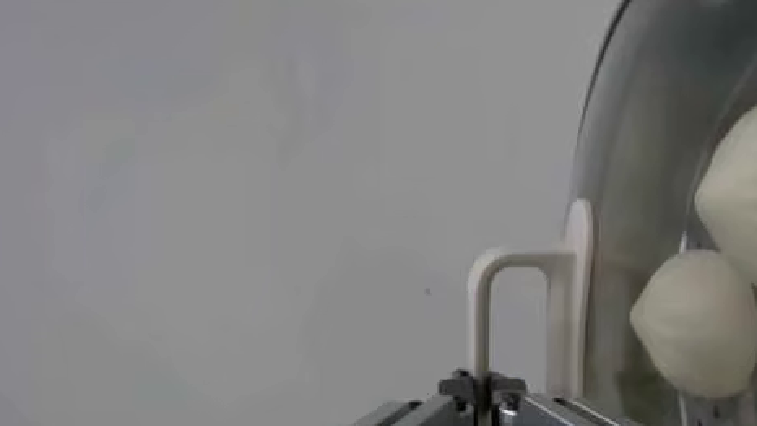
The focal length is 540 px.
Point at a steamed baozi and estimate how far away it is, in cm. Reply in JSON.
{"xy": [694, 312], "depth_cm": 25.4}
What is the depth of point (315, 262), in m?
0.57
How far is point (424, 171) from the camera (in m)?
0.54
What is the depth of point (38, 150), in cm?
57.0
